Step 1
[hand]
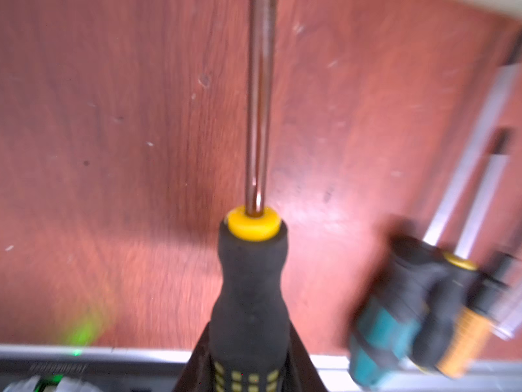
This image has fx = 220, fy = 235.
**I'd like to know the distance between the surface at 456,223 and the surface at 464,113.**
about 2.5 inches

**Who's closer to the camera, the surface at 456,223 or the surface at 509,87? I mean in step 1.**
the surface at 509,87

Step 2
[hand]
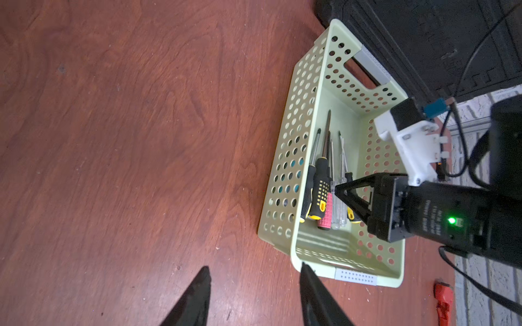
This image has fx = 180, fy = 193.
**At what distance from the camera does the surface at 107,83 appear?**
about 7.3 inches

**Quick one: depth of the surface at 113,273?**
about 6.7 inches

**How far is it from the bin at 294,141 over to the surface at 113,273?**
about 8.9 inches

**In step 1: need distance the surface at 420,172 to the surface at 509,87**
about 2.1 inches

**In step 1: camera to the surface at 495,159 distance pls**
about 5.1 inches

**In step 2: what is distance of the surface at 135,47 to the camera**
about 7.9 inches

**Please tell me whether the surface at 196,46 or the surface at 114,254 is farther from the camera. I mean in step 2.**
the surface at 196,46

